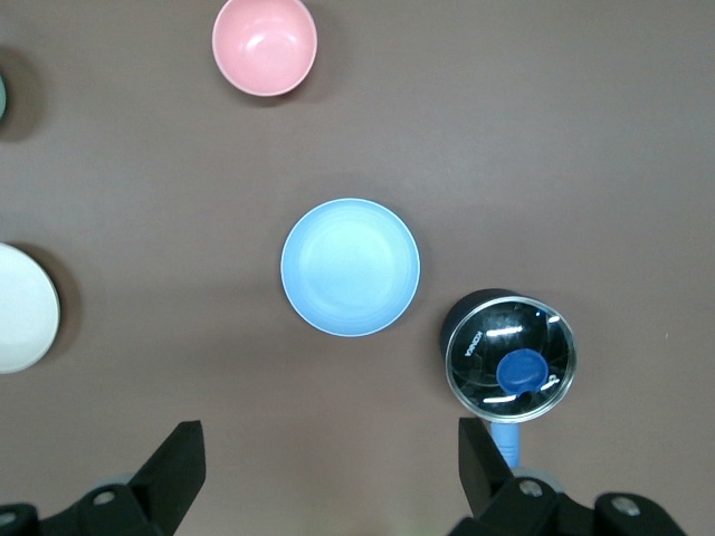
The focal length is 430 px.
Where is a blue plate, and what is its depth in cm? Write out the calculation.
Pixel: (350, 268)
Opposite edges: (280, 267), (420, 267)
Size in the image = 420 - 280 = 140 px
True size ~ 20.1 cm
Distance from the camera = focal length * true size / size in the image = 430 * 20.1 / 140 = 61.7 cm
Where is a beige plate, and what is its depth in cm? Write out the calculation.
Pixel: (21, 307)
Opposite edges: (30, 256), (30, 365)
Size in the image = 365 - 256 = 109 px
True size ~ 16.1 cm
Distance from the camera = focal length * true size / size in the image = 430 * 16.1 / 109 = 63.5 cm
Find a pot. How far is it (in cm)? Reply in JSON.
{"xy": [512, 354], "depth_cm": 55.2}
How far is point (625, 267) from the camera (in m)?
0.627
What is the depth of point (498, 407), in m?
0.583
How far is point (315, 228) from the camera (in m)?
0.630
